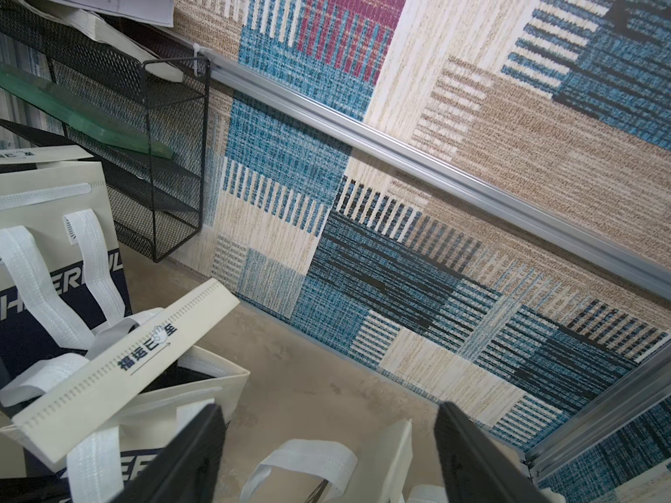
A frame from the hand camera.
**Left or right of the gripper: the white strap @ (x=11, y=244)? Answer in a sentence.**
Horizontally, the white strap @ (x=11, y=244) is offset from the gripper to the left.

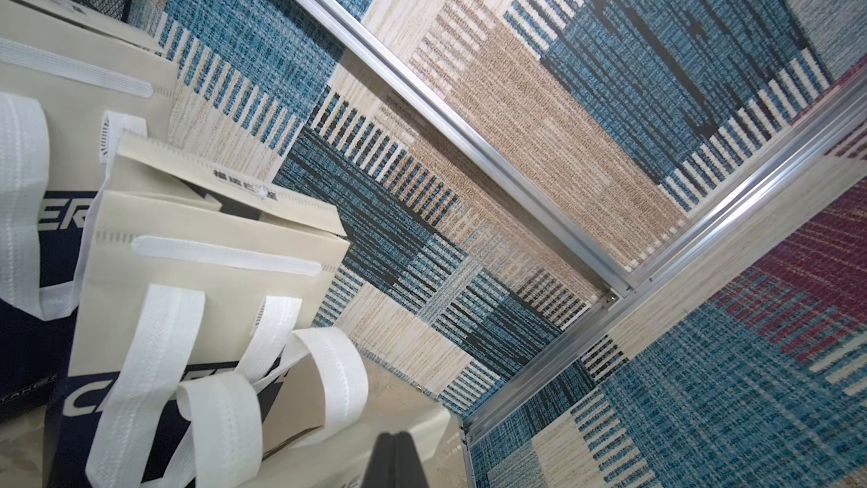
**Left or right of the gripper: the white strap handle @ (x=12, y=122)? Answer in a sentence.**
Horizontally, the white strap handle @ (x=12, y=122) is offset from the gripper to the left.

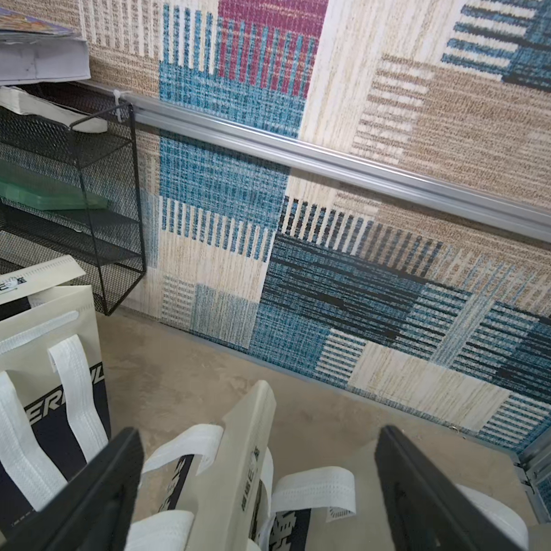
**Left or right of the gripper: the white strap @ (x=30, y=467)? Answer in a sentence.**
Horizontally, the white strap @ (x=30, y=467) is offset from the gripper to the left.

